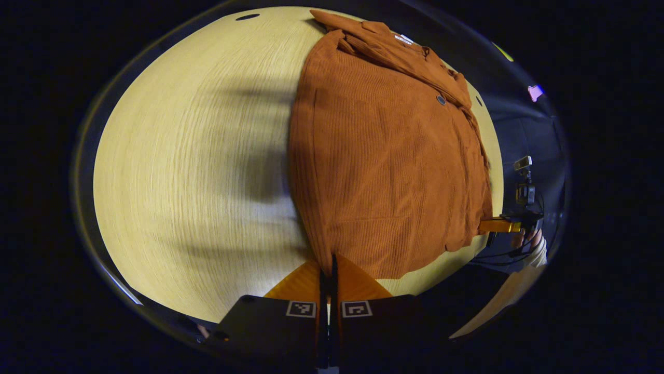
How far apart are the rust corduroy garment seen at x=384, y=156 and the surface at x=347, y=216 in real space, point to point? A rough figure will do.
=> Approximately 3 in.
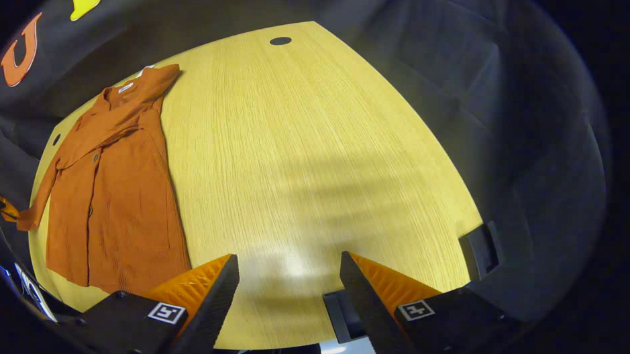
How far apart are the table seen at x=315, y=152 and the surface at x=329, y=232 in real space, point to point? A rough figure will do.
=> Approximately 5 in.
